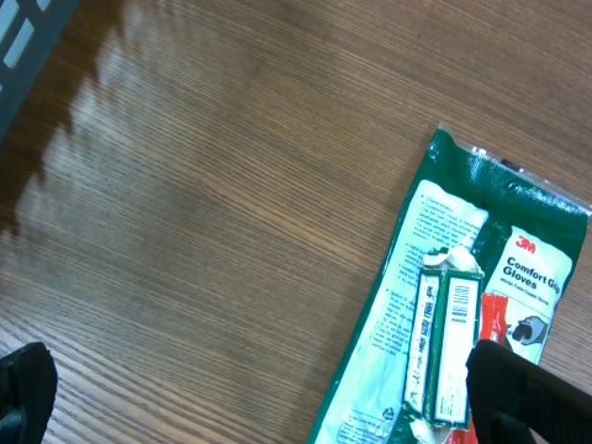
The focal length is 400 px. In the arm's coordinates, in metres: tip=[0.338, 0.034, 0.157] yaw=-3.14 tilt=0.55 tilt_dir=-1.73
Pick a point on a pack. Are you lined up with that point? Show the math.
Pack: at (482, 209)
Going straight down, the gripper lands at: (237, 296)
Offset right in the image ≈ 0.168 m
Offset up in the image ≈ 0.061 m
Image right, in the arm's axes = (cos(yaw), sin(yaw)) = (cos(-3.14), sin(-3.14)) = (-1.000, -0.002)
Image up, in the arm's axes = (-sin(yaw), cos(yaw)) = (0.002, -1.000)
Move = offset right × image right + offset up × image up = 0.168 × (-1.000, -0.002) + 0.061 × (0.002, -1.000) = (-0.168, -0.061) m
Goal = tip + move = (0.338, 0.034) + (-0.168, -0.061) = (0.170, -0.027) m
Distance to move = √((-0.168)² + (-0.061)²) = 0.179 m
Lined up (within 0.02 m)? 0.179 ≥ 0.02, so no
